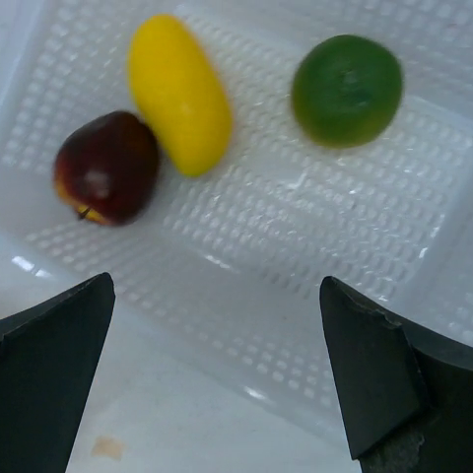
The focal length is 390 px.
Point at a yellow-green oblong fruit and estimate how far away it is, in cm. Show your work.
Location: (179, 98)
Opposite edges: (139, 27), (219, 161)
Span in pixels = sqrt((219 - 139)^2 + (161 - 27)^2) = 156 px
Actual span ≈ 10.8 cm
Distance from the camera = focal length * actual span / span in pixels = 390 * 10.8 / 156 = 27.0 cm
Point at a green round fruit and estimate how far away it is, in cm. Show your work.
Location: (346, 94)
Opposite edges: (295, 75), (397, 109)
Span in pixels = sqrt((397 - 295)^2 + (109 - 75)^2) = 108 px
Actual span ≈ 7.1 cm
Distance from the camera = focal length * actual span / span in pixels = 390 * 7.1 / 108 = 25.6 cm
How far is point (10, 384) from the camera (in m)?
0.08
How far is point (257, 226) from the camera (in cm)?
31.8
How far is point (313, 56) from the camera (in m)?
0.26
